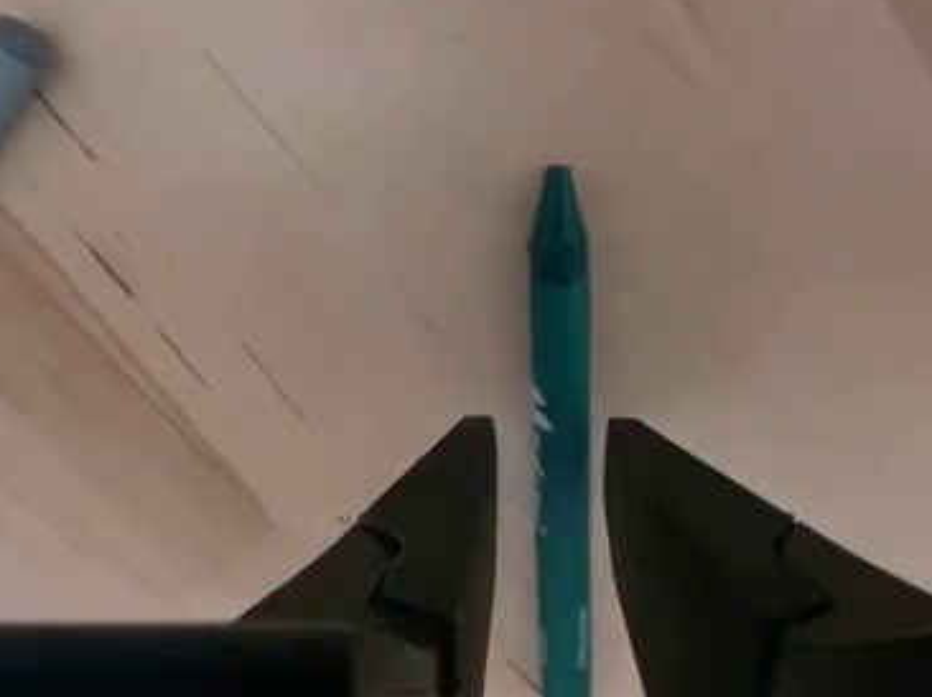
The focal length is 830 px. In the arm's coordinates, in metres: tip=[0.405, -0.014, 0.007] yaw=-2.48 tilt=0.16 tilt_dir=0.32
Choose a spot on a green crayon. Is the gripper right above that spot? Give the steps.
Green crayon: pixel (553, 436)
Where the gripper would land: (561, 433)
Error right in the picture ≈ -0.001 m
Error up in the picture ≈ -0.001 m
Picture right, in the arm's axes = (cos(yaw), sin(yaw)) = (cos(-2.48), sin(-2.48)) = (-0.789, -0.614)
Picture up, in the arm's axes = (-sin(yaw), cos(yaw)) = (0.614, -0.789)
Move = error right × picture right + error up × picture up = -0.001 × (-0.789, -0.614) + (-0.001) × (0.614, -0.789) = (0.000, 0.001) m
Goal = tip + move = (0.405, -0.014) + (0.000, 0.001) = (0.405, -0.013) m
Length of the move = √(0.000² + 0.001²) = 0.001 m
Lined up (within 0.02 m)? 0.001 < 0.02, so yes
